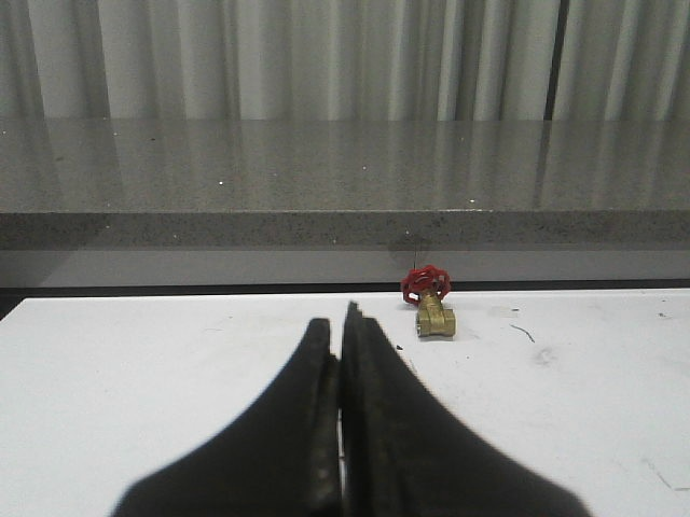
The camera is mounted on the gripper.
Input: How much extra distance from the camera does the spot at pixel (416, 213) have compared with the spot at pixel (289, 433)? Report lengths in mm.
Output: 486mm more distance.
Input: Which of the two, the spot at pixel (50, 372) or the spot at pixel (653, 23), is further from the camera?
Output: Farther: the spot at pixel (653, 23)
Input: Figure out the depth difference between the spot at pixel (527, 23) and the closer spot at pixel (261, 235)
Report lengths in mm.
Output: 548mm.
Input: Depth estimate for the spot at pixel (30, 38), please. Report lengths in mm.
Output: About 1081mm from the camera.
